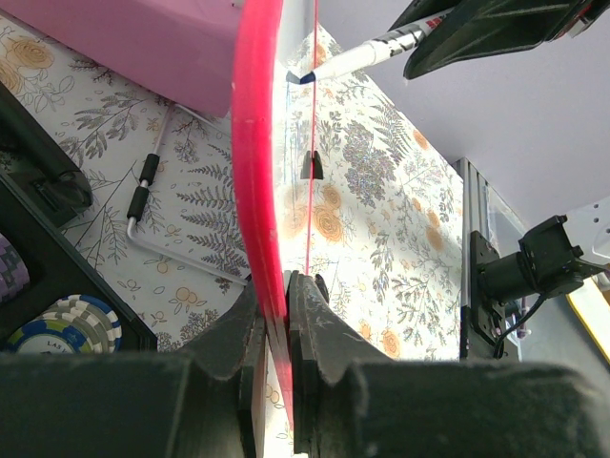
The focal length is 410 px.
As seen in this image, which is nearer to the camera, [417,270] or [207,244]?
[207,244]

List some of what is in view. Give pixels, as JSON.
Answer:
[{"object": "metal stand wire", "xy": [138, 201]}]

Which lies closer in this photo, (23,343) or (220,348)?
(220,348)

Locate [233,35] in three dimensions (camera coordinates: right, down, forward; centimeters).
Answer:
(-5.5, -14.6, 30.9)

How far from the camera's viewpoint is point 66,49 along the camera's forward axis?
320 millimetres

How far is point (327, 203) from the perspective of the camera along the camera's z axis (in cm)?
46.1

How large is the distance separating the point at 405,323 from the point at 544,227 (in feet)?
0.80

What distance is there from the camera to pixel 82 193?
255 mm

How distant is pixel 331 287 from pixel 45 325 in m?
0.27

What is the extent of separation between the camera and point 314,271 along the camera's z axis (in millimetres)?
398

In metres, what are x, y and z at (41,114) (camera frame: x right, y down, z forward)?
(-0.187, -0.082, 0.282)

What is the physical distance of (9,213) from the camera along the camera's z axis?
193 millimetres

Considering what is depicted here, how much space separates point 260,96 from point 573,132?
2.854ft

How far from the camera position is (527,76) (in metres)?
0.71

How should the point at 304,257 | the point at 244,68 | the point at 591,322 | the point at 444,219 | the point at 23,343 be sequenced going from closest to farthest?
the point at 244,68, the point at 23,343, the point at 304,257, the point at 444,219, the point at 591,322

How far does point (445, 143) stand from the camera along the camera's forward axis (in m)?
0.83

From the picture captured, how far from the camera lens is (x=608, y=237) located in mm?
476

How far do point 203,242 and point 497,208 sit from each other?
0.69 meters
